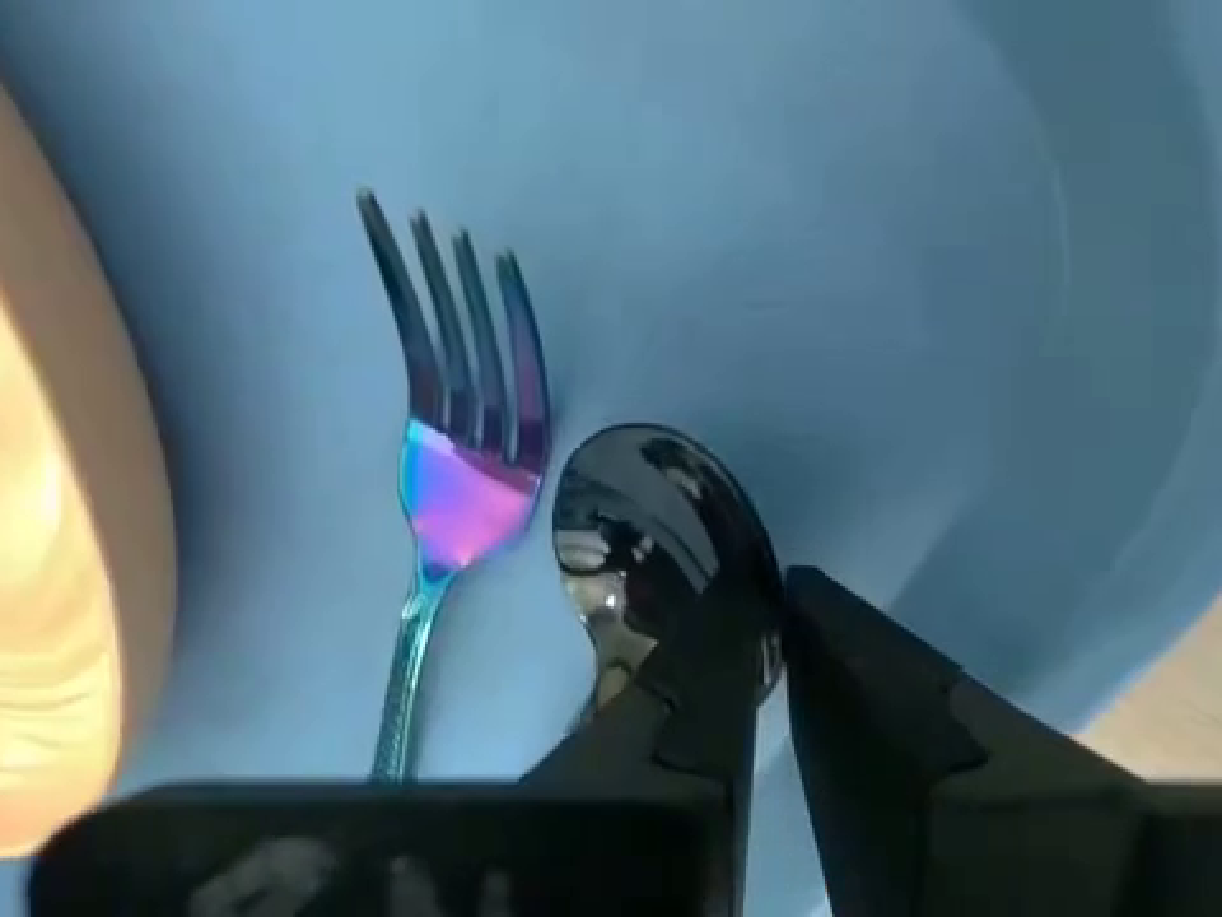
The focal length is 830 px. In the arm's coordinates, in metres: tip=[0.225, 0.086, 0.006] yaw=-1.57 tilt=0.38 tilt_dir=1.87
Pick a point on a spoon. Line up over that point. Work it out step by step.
Spoon: pixel (653, 546)
Where the gripper would land: (803, 556)
Error right in the picture ~ -0.019 m
Error up in the picture ~ 0.002 m
Picture right, in the arm's axes = (cos(yaw), sin(yaw)) = (cos(-1.57), sin(-1.57)) = (0.001, -1.000)
Picture up, in the arm's axes = (-sin(yaw), cos(yaw)) = (1.000, 0.001)
Move = error right * picture right + error up * picture up = -0.019 * (0.001, -1.000) + 0.002 * (1.000, 0.001) = (0.002, 0.019) m
New position = tip + move = (0.225, 0.086) + (0.002, 0.019) = (0.227, 0.105) m
Distance to move = sqrt(0.002**2 + 0.019**2) = 0.019 m
Lined up before the move (within 0.02 m)? 0.019 < 0.02, so yes
